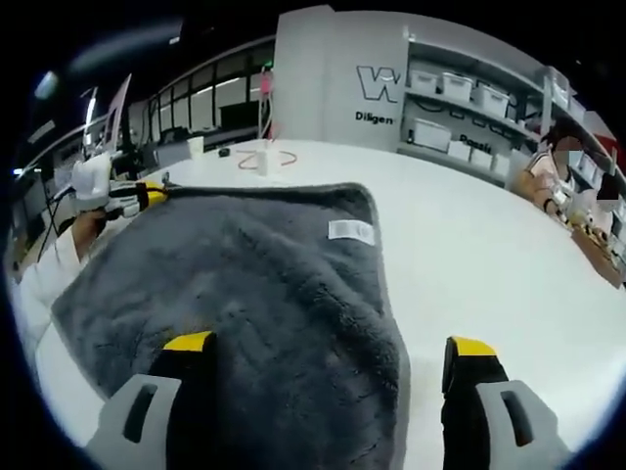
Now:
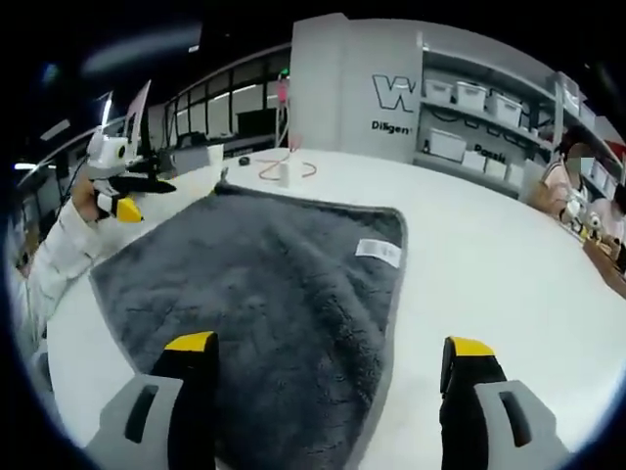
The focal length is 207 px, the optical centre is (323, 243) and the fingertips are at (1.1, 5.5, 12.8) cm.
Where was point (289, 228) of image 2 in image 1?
[252, 221]
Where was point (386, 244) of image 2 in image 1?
[357, 222]
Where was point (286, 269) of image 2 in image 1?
[258, 265]
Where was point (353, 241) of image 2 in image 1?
[322, 225]
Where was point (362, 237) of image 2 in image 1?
[330, 219]
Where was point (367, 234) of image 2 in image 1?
[334, 216]
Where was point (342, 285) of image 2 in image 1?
[326, 272]
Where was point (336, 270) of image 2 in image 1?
[315, 257]
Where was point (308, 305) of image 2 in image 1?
[294, 300]
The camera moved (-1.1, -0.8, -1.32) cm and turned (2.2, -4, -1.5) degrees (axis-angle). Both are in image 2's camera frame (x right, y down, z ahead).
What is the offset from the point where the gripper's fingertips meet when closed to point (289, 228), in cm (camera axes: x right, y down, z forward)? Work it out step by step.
In image 1: (252, 221)
Lens distortion: too large to triangulate
Estimated depth: about 25.8 cm
Right of the camera = (x - centre x) * depth / focal length = (289 - 323) * 25.8 / 207 = -4.2 cm
Down from the camera = (y - centre y) * depth / focal length = (228 - 243) * 25.8 / 207 = -1.9 cm
From the fingertips = (right, down, depth) - fingertips = (-4.2, -1.9, 25.8) - (1.1, 5.5, 12.8) = (-5.3, -7.4, 13.0) cm
Between the fingers? no
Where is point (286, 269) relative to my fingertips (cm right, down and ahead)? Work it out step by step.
In image 1: (258, 265)
Lens distortion: too large to triangulate
Estimated depth: about 20.0 cm
Right of the camera = (x - centre x) * depth / focal length = (286 - 323) * 20.0 / 207 = -3.6 cm
Down from the camera = (y - centre y) * depth / focal length = (269 - 243) * 20.0 / 207 = 2.5 cm
From the fingertips = (right, down, depth) - fingertips = (-3.6, 2.5, 20.0) - (1.1, 5.5, 12.8) = (-4.7, -3.0, 7.2) cm
Between the fingers? no
